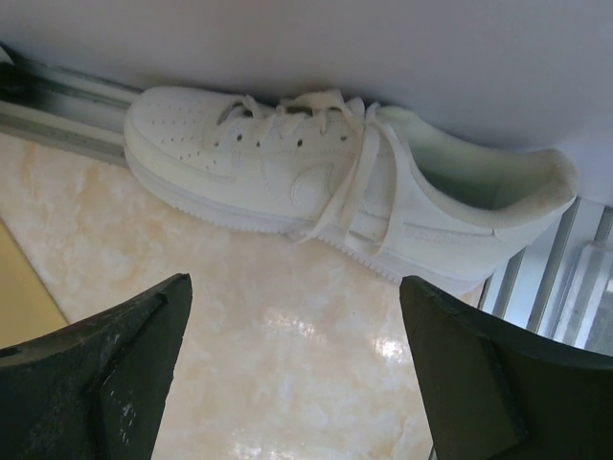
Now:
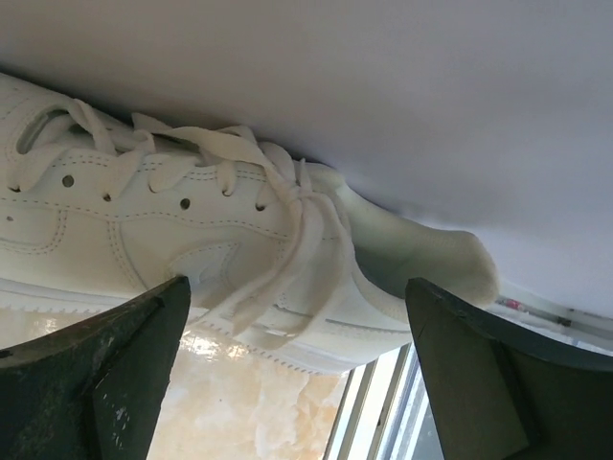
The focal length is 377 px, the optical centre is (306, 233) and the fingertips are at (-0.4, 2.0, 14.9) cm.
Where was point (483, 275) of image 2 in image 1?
[556, 180]
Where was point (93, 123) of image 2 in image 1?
[252, 105]
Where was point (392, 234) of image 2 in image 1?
[479, 161]
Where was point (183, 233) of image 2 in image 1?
[300, 162]
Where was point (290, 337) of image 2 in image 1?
[381, 244]
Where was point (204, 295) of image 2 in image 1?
[319, 207]
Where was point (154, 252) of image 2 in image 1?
[285, 176]
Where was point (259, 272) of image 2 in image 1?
[342, 180]
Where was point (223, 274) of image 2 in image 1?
[326, 188]
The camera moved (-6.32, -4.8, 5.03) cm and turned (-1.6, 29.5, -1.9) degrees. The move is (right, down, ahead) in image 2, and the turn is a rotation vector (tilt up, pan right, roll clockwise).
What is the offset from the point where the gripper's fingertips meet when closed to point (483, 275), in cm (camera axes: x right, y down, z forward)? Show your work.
In image 1: (556, 180)
Lens distortion: small
Corrected for the turn = (556, 180) rotated by (1.6, -29.5, 1.9) degrees = (335, 183)
Shift in x = 335 − 483 = -148 px
Pixels from centre = 335 − 306 = 29 px
Depth = (focal length × move right − pixels from centre × move ahead) ÷ shift = (377 × (-6.32) − 29 × 5.03) ÷ (-148) = (-2382.64 − 145.87) ÷ (-148) = -2528.51 ÷ (-148) = 17.1 cm
Right of the camera = (x − centre x) × depth ÷ focal length = (483 − 306) × 17.1 ÷ 377 = 8.0 cm
Down from the camera = (y − centre y) × depth ÷ focal length = (275 − 233) × 17.1 ÷ 377 = 1.9 cm
Offset = (right, down, depth) − fingertips = (8.0, 1.9, 17.1) − (-0.4, 2.0, 14.9) = (8.4, -0.1, 2.2) cm
If I closed now, would that point be between the fingertips? no
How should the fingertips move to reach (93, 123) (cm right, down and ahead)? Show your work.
In image 1: (252, 105)
Lens distortion: small
Corrected for the turn = (252, 105) rotated by (1.6, -29.5, 1.9) degrees = (19, 53)
Shift in x = 19 − 93 = -74 px
Pixels from centre = 19 − 306 = -287 px
Depth = (focal length × move right − pixels from centre × move ahead) ÷ shift = (377 × (-6.32) − (-287) × 5.03) ÷ (-74) = (-2382.64 − (-1443.61)) ÷ (-74) = -939.03 ÷ (-74) = 12.7 cm
Right of the camera ≈ -7.3 cm
Down from the camera ≈ -3.8 cm
Offset = (right, down, depth) − fingertips = (-7.3, -3.8, 12.7) − (-0.4, 2.0, 14.9) = (-6.9, -5.8, -2.2) cm
If I closed now, would that point be between the fingertips? no
